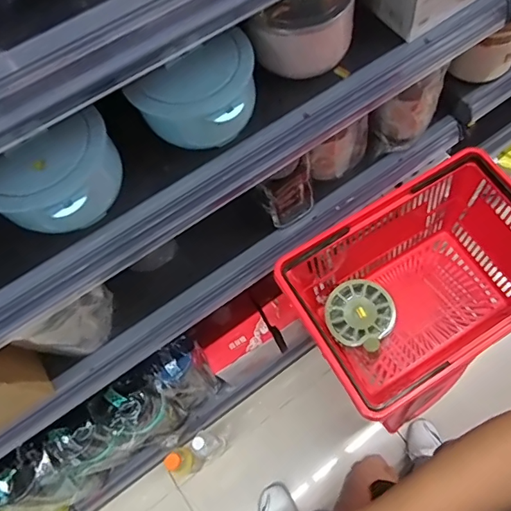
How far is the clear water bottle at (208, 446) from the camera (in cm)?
125.8
